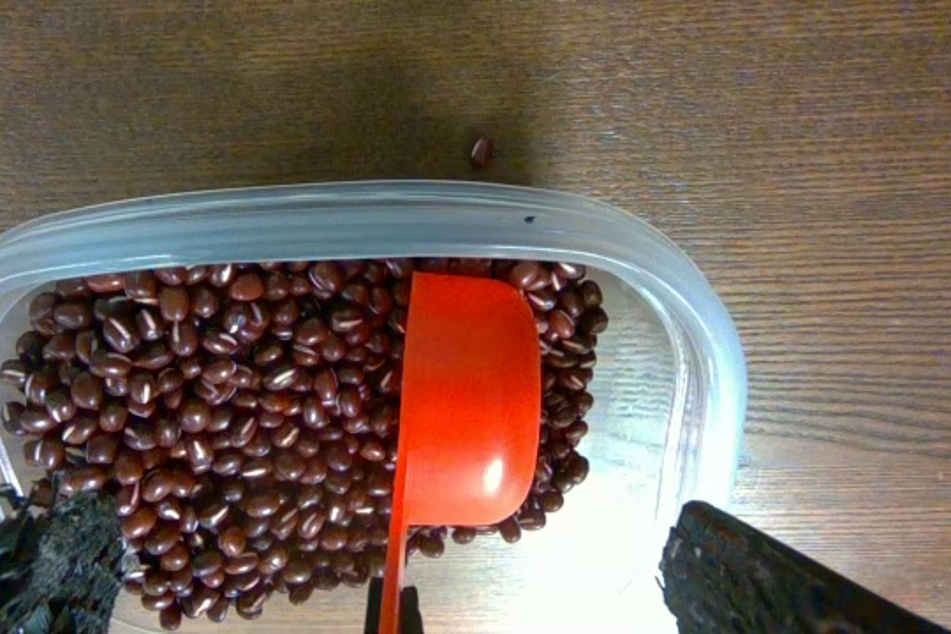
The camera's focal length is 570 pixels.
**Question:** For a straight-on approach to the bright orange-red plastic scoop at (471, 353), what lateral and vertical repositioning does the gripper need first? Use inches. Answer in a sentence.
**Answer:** Move 0.5 in to the right and 0.7 in up.

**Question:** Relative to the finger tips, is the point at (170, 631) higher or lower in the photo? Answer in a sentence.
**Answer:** The point at (170, 631) is lower in the photo.

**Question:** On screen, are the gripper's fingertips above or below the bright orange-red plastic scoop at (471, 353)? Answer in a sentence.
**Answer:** The gripper's fingertips appear below the bright orange-red plastic scoop at (471, 353) in the image.

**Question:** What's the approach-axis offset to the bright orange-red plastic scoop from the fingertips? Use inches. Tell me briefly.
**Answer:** Still 1.1 in.

